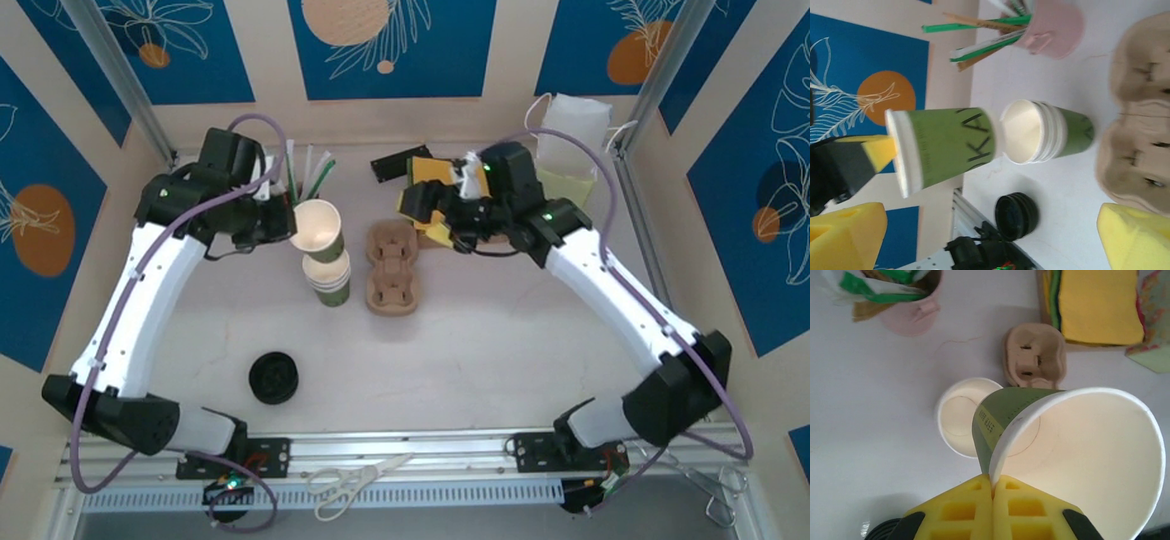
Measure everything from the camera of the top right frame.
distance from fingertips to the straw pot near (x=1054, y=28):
33.5 cm
